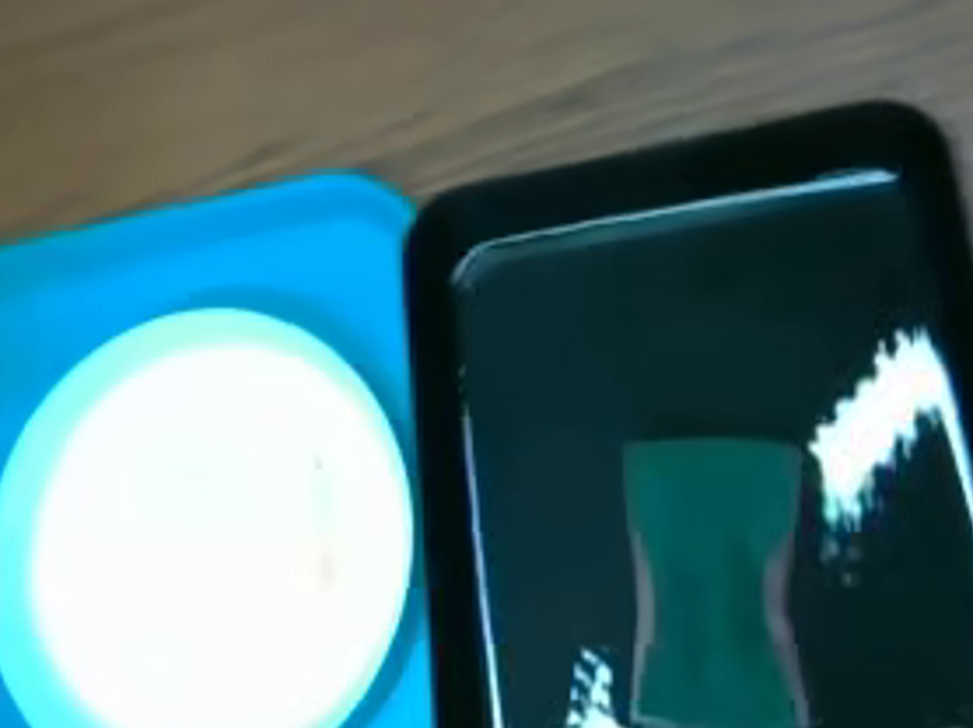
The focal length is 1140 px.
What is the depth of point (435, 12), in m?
0.487
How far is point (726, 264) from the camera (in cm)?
40.9
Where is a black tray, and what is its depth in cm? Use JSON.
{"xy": [719, 285], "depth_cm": 40.8}
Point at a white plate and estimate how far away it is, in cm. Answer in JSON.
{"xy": [197, 554], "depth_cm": 45.2}
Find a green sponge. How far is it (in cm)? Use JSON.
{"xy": [719, 488], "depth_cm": 36.7}
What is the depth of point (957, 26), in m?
0.406
